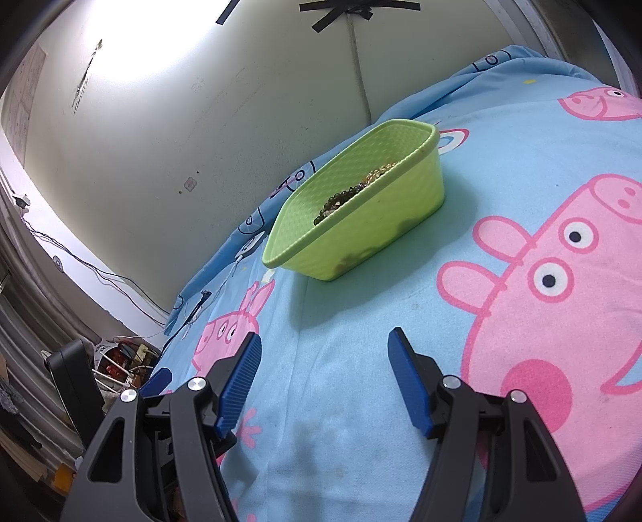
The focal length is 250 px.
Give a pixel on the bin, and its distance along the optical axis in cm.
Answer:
(385,225), 16.7 cm

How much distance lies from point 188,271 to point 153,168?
319 mm

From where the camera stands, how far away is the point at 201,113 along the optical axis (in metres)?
0.366

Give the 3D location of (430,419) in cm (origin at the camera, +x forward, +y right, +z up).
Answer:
(6.3, 3.4, -4.6)

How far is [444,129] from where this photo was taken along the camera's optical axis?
24.2cm

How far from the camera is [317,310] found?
0.648ft

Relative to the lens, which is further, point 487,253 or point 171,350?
point 171,350

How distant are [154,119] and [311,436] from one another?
60.9 cm

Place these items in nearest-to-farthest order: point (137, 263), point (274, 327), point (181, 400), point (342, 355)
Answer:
point (181, 400)
point (342, 355)
point (274, 327)
point (137, 263)

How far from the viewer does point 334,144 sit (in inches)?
16.12

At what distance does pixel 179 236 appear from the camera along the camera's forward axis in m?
0.570

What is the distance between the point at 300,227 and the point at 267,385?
0.171 m

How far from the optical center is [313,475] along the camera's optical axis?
0.326 ft

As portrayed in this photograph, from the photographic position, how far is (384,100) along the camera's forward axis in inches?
13.46

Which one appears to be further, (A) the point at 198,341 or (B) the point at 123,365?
(B) the point at 123,365

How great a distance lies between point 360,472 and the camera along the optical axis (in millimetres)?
87

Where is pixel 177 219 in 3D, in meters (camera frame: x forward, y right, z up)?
(0.534, -0.366, 0.138)

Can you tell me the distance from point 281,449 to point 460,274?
0.151 m
